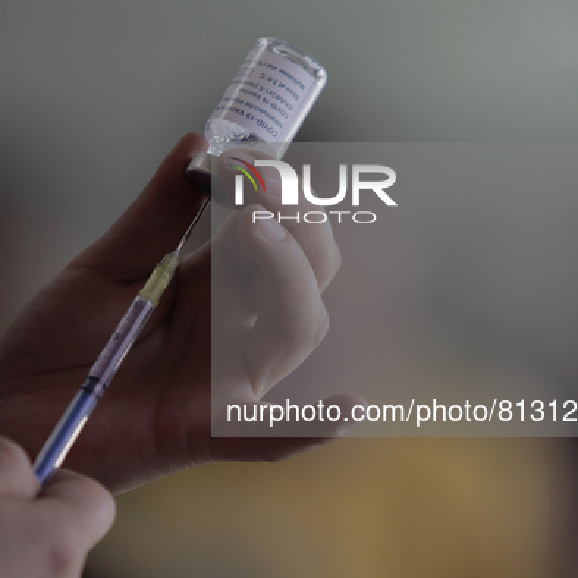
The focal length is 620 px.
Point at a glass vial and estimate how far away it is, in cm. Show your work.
Location: (261, 104)
Endpoints: (192, 181), (307, 53)
Size in pixels = sqrt((307 - 192)**2 + (181 - 53)**2) = 172 px
Actual size ~ 5.6 cm
Distance from the camera = focal length * actual size / size in pixels = 620 * 5.6 / 172 = 20.2 cm
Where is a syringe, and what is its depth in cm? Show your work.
Location: (107, 364)
Endpoints: (40, 481), (207, 200)
Size in pixels = sqrt((207 - 40)**2 + (481 - 200)**2) = 327 px
Actual size ~ 9.4 cm
Distance from the camera = focal length * actual size / size in pixels = 620 * 9.4 / 327 = 17.8 cm
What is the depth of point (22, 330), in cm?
23.0
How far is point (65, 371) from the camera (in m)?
0.227
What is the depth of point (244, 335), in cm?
22.1
